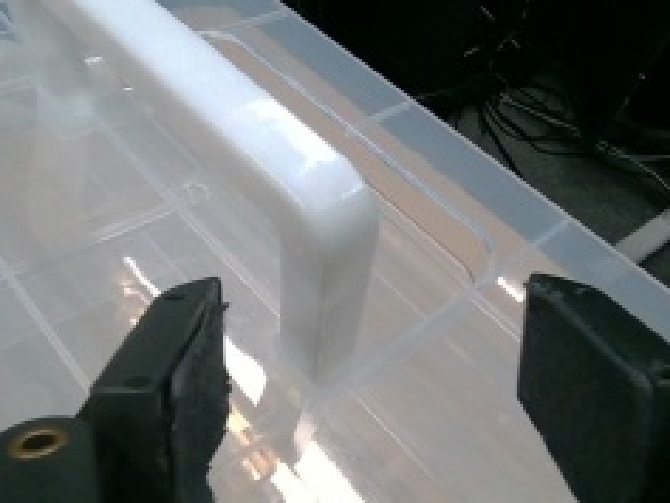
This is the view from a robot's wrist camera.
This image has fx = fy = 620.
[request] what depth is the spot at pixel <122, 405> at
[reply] About 0.2 ft
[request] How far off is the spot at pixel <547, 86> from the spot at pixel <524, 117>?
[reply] About 0.7 ft
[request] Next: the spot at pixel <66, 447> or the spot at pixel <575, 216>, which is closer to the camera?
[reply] The spot at pixel <66, 447>
